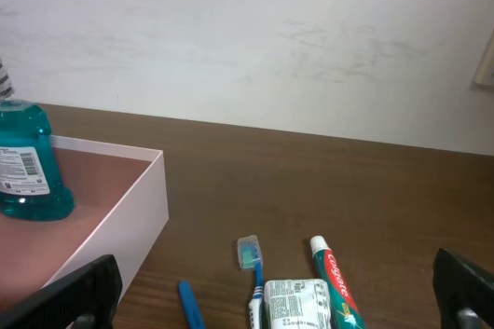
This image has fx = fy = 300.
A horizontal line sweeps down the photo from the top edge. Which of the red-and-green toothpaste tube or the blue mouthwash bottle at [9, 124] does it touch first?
the blue mouthwash bottle
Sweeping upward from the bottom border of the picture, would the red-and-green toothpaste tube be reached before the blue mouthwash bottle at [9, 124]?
yes
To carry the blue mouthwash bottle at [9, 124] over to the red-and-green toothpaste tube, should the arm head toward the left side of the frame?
no
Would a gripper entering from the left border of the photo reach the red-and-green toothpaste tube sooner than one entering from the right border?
no
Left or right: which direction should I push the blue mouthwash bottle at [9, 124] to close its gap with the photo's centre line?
right
